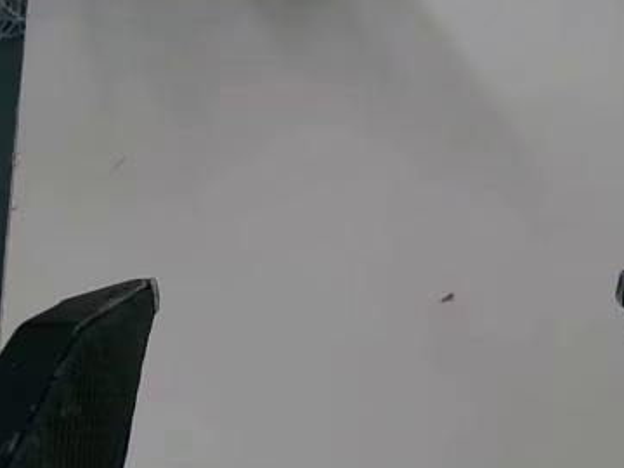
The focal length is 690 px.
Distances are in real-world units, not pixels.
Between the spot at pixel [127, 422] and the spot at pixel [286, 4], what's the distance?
Roughly 334 mm.
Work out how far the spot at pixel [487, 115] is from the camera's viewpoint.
Maybe 335 mm.
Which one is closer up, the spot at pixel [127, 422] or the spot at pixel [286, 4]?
The spot at pixel [127, 422] is nearer the lens.
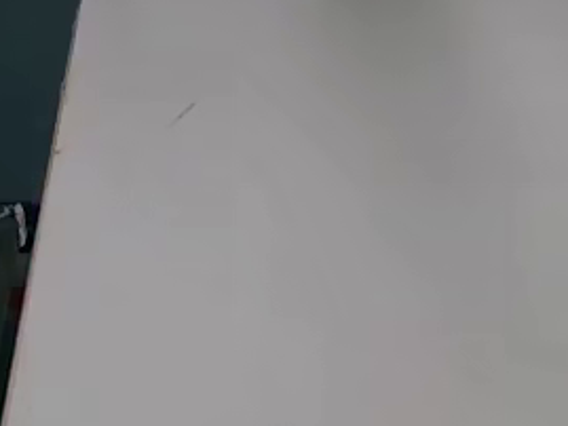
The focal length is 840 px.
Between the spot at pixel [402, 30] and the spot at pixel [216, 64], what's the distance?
Roughly 76 mm.
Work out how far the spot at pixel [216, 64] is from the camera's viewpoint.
Maybe 310 mm.
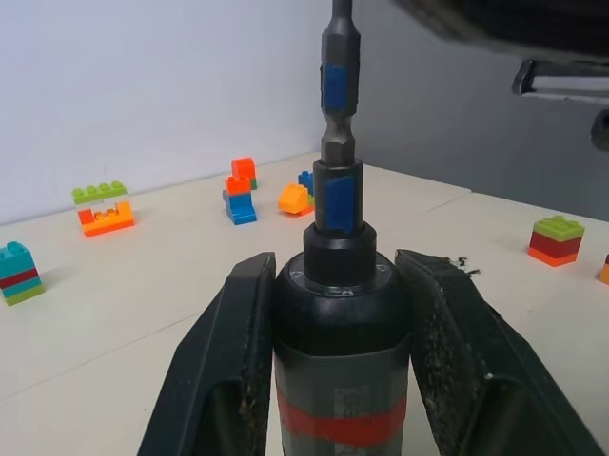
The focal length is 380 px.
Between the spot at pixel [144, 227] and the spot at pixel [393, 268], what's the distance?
Roughly 464 mm.
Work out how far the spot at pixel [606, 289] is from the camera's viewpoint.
Maybe 313 mm.
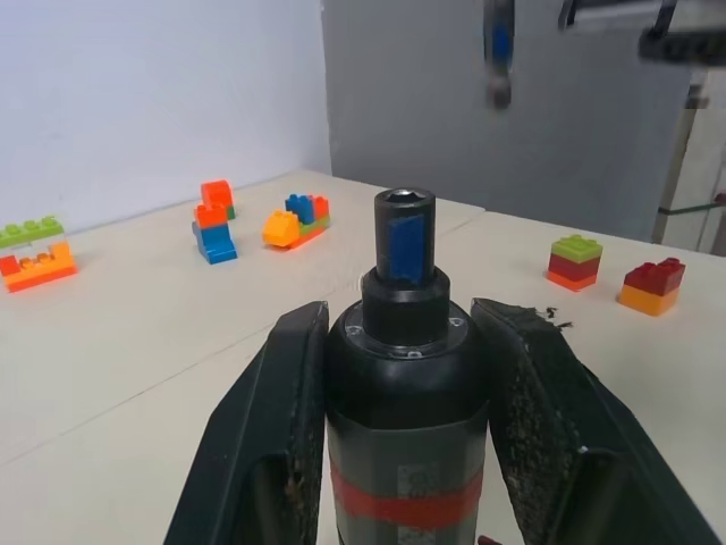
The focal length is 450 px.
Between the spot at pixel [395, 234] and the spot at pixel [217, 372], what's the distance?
Roughly 262 mm.
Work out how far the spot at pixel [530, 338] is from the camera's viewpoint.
Maybe 73 mm.
